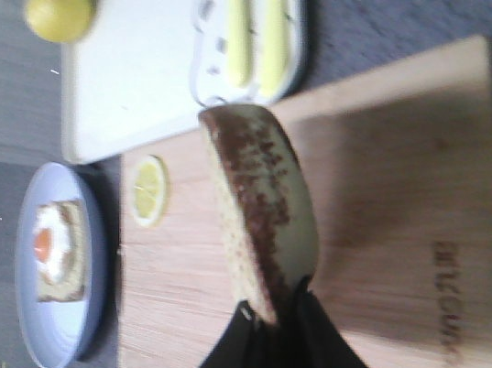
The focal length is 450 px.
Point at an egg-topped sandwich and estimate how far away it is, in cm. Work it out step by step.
Position in the image: (58, 231)
Edges: (57, 202), (62, 302)
Span in the image = √((62 - 57)² + (302 - 202)²) = 100 px
Actual span ≈ 10.7 cm
Distance from the camera = focal length · actual span / span in the image = 450 · 10.7 / 100 = 48.1 cm
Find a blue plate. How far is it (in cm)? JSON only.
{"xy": [58, 330], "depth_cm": 53.7}
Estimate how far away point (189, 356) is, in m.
0.328
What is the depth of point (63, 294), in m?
0.481
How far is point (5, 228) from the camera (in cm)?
72.8
